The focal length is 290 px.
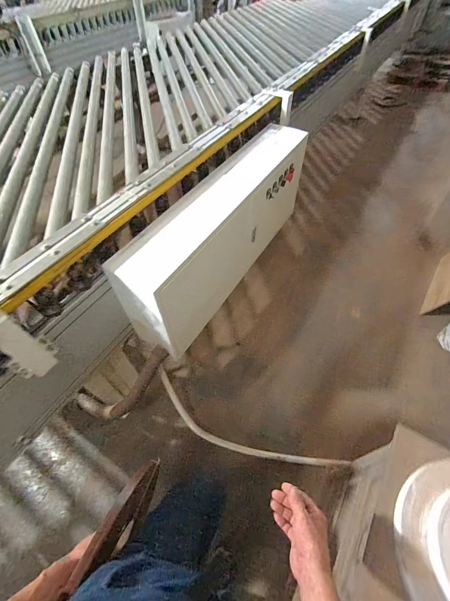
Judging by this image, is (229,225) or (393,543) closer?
(393,543)

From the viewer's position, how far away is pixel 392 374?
158.7 centimetres

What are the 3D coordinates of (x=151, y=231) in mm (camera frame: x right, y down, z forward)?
(-249, -236, 980)

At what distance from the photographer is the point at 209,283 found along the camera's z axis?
1.138m

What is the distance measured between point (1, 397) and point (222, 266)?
32.29 inches

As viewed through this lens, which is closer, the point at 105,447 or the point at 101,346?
the point at 101,346

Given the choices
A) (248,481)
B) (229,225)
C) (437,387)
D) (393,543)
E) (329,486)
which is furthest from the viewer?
(437,387)

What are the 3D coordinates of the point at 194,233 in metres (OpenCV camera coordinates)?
(-0.112, -0.249, 1.071)

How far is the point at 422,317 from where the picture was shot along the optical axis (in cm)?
171.8

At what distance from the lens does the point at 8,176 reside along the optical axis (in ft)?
3.868

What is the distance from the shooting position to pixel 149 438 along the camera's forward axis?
135.6 centimetres

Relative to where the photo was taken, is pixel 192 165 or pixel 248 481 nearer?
pixel 192 165

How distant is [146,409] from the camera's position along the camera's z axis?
1.400 m

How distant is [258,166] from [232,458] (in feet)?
4.402

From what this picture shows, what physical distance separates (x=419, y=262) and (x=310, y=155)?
1.262 meters

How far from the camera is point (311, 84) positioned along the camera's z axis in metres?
1.753

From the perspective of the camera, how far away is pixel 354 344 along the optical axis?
1676 millimetres

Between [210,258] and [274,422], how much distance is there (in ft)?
3.082

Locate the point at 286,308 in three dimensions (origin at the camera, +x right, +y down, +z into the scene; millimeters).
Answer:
(402, 50, 1897)

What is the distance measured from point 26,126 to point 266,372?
180.4 centimetres

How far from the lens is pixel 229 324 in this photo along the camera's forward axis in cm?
177.5

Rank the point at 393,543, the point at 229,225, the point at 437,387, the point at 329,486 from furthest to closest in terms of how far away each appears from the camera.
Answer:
the point at 437,387
the point at 329,486
the point at 229,225
the point at 393,543
